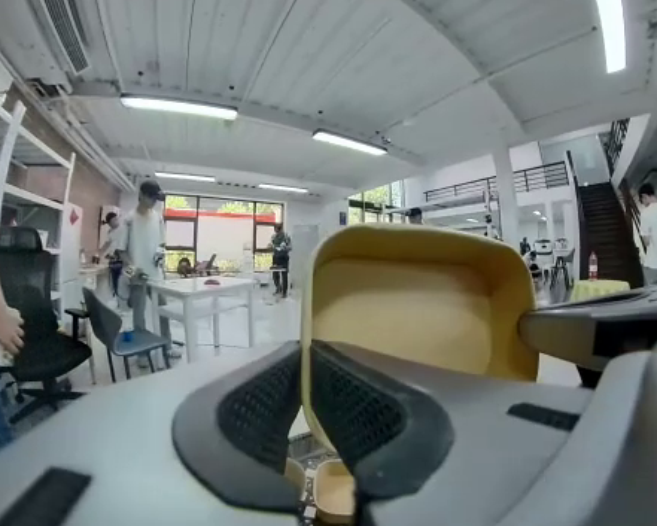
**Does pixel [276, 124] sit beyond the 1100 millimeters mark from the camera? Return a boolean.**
True

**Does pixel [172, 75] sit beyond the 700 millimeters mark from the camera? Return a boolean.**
True

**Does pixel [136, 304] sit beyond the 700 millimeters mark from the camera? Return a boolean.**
True

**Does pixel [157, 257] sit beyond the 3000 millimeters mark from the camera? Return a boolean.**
False

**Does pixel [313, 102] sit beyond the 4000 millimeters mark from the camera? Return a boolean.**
False

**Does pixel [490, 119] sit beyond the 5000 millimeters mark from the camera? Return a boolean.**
False

